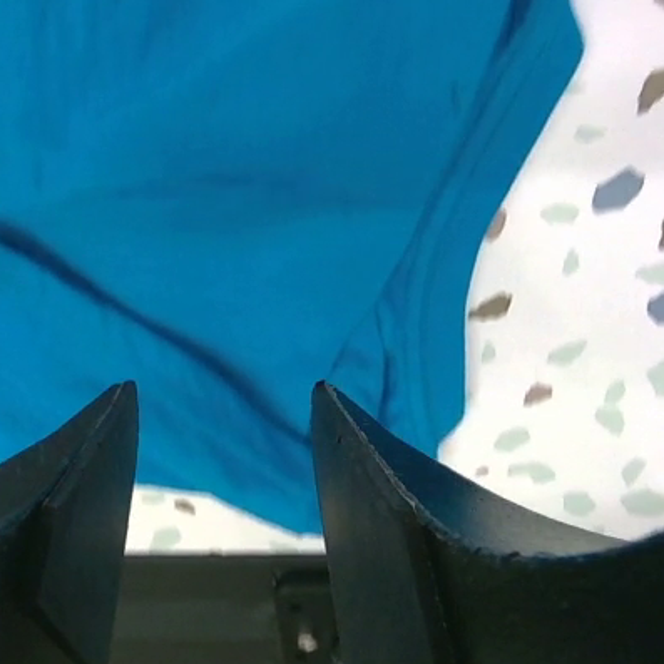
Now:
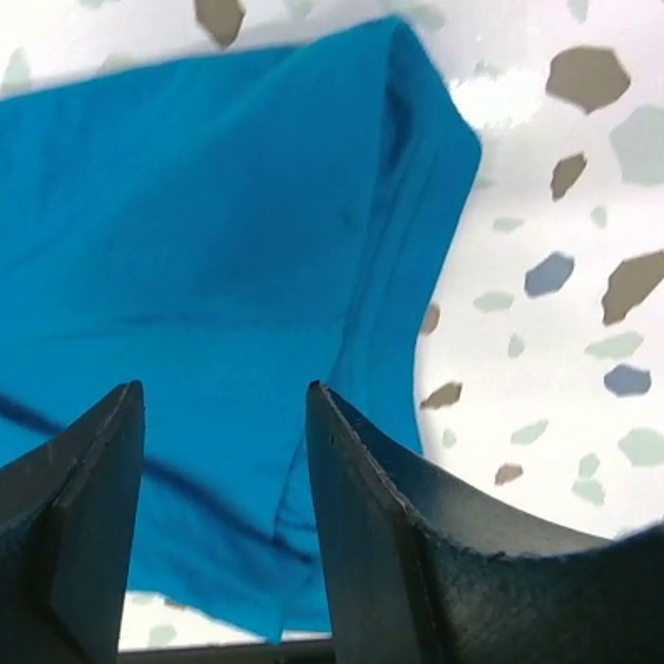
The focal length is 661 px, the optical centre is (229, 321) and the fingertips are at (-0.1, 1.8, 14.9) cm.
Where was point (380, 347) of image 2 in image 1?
[446, 246]
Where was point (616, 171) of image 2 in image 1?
out of view
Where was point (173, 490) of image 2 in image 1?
[213, 376]
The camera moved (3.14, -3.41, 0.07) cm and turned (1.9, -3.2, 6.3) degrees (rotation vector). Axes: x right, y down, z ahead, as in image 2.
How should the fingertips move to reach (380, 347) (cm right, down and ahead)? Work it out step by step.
In image 1: (446, 246)
Lens distortion: small
Corrected for the turn = (446, 246) rotated by (-1.9, 3.2, -6.3) degrees = (478, 241)
Parallax in y = 241 - 347 = -106 px
Pixels from centre = 241 - 321 = -80 px
Depth = (focal length × move down - pixels from centre × move ahead) / parallax = (661 × (-3.41) - (-80) × 0.07) / (-106) = (-2254.01 - (-5.6)) / (-106) = -2248.41 / (-106) = 21.2 cm
Right of the camera = (x - centre x) × depth / focal length = (380 - 229) × 21.2 / 661 = 4.8 cm
Down from the camera = (y - centre y) × depth / focal length = (347 - 321) × 21.2 / 661 = 0.8 cm
Offset = (right, down, depth) - fingertips = (4.8, 0.8, 21.2) - (-0.1, 1.8, 14.9) = (4.9, -1.0, 6.3) cm
Between the fingers? no
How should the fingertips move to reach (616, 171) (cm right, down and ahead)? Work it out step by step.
In image 1: out of view, so can't triangulate
Depth by eye ≈ 18.2 cm
Right of the camera ≈ 10.8 cm
Down from the camera ≈ -4.2 cm
Offset = (right, down, depth) - fingertips = (10.8, -4.2, 18.2) - (-0.1, 1.8, 14.9) = (10.9, -6.0, 3.3) cm
Between the fingers? no
